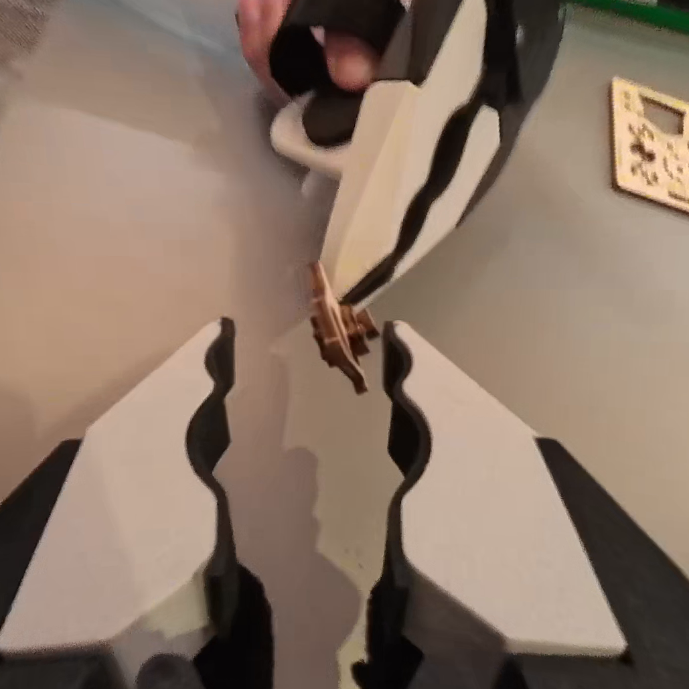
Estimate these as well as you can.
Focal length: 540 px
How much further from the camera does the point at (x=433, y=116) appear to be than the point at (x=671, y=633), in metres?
by 0.099 m

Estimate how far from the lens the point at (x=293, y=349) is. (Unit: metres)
About 0.218 m from the camera.

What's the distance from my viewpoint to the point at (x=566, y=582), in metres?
Its depth is about 0.069 m.

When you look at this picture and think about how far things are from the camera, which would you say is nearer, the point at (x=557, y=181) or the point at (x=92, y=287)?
Pretty sure it's the point at (x=92, y=287).

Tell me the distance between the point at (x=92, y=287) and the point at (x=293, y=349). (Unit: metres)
The distance is about 0.082 m.

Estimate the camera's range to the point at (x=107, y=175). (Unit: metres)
Roughly 0.231 m from the viewpoint.

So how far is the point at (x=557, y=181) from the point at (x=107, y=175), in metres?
Somewhere around 0.227 m.

